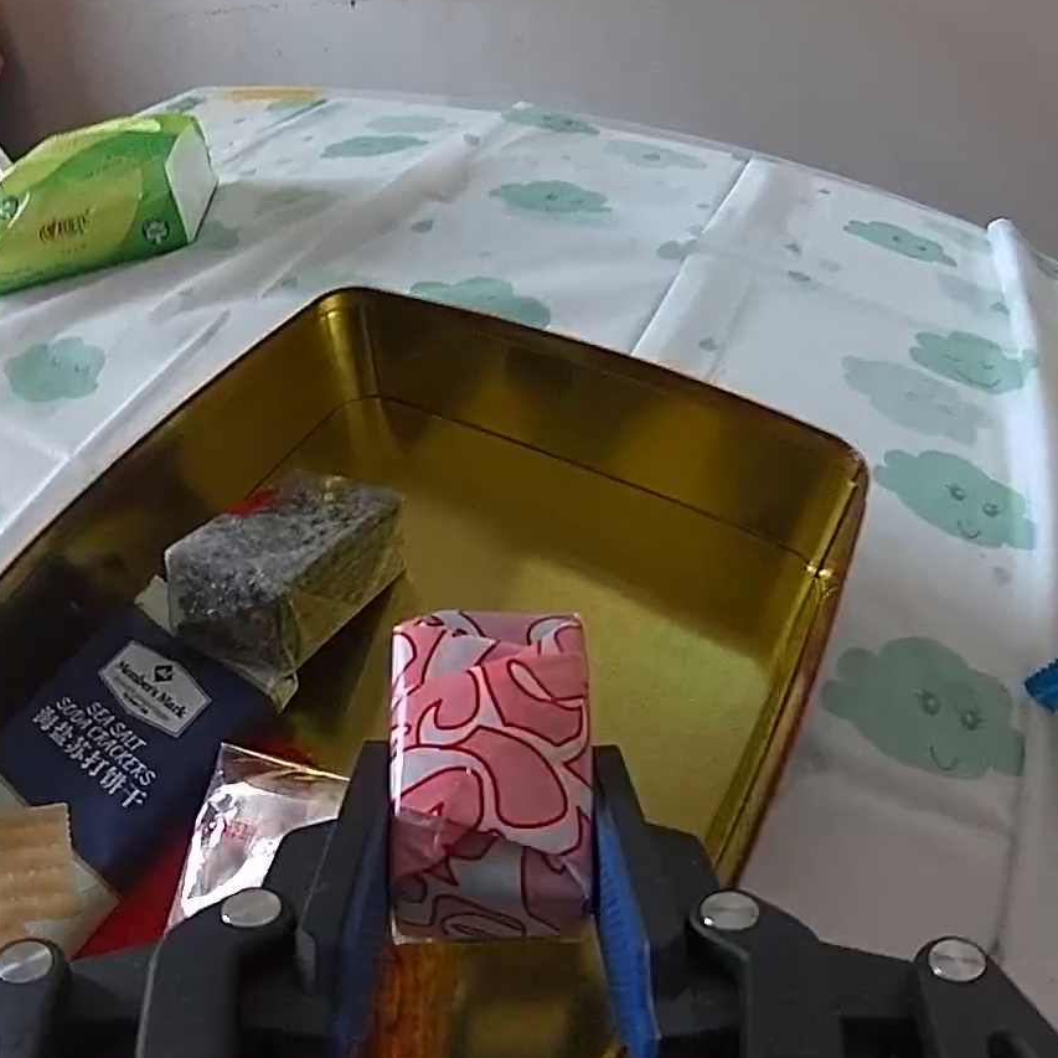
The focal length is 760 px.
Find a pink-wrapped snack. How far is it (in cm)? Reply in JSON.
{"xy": [490, 692], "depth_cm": 11.2}
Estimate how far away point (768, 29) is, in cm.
82.1
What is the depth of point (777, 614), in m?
0.210
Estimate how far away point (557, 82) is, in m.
1.041
